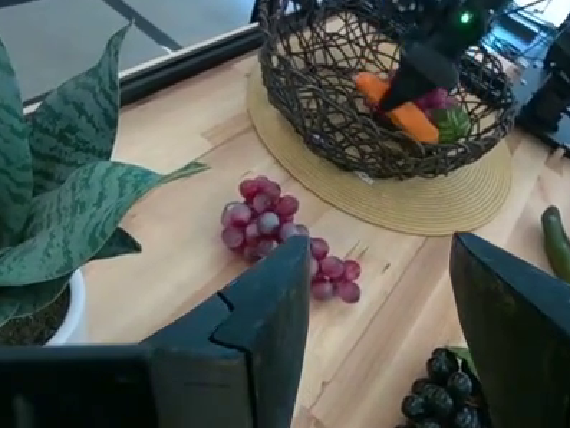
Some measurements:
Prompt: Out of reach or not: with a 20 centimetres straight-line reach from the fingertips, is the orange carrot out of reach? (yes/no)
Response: Yes

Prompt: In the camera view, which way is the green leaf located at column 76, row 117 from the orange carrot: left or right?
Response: Left

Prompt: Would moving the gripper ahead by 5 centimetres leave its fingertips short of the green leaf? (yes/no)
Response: Yes

